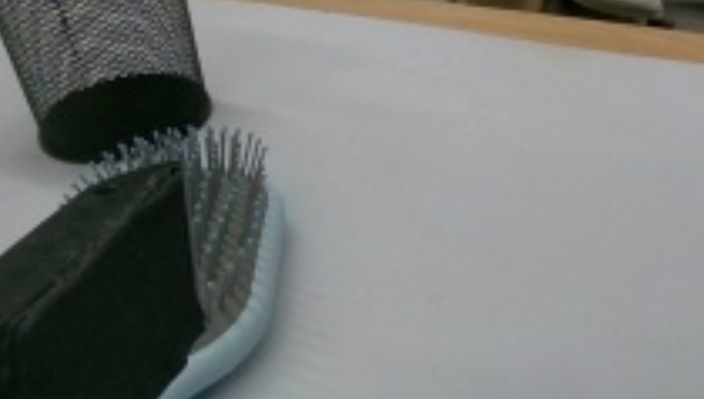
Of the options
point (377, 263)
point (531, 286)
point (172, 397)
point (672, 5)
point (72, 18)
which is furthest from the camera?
point (672, 5)

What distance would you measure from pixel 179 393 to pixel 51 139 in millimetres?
186

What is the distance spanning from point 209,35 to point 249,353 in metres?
0.287

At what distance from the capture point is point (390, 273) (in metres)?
0.265

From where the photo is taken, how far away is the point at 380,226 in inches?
11.33

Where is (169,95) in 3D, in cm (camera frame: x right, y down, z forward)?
(-8.4, -4.9, 35.1)

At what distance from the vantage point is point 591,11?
1950 millimetres

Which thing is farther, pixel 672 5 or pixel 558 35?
pixel 672 5

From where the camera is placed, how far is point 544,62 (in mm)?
394

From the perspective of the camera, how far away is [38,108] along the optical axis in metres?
0.350

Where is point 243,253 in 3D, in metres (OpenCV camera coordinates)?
(-0.035, 0.018, 0.255)

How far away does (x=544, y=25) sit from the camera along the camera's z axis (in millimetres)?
489

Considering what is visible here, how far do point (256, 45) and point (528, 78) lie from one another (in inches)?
6.77

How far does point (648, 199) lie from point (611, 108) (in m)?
0.077

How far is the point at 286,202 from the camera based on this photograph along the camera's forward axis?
0.308 meters

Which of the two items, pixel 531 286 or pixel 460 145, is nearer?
pixel 531 286

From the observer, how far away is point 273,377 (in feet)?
0.760
